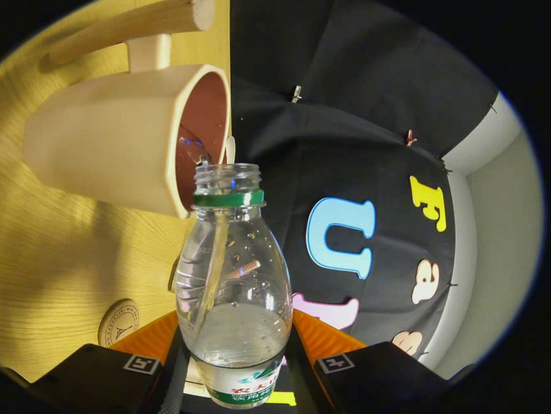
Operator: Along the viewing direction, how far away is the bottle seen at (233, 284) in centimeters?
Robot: About 8.6 cm
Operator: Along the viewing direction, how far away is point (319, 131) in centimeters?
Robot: About 96.3 cm
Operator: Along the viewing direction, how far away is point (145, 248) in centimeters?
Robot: About 25.0 cm
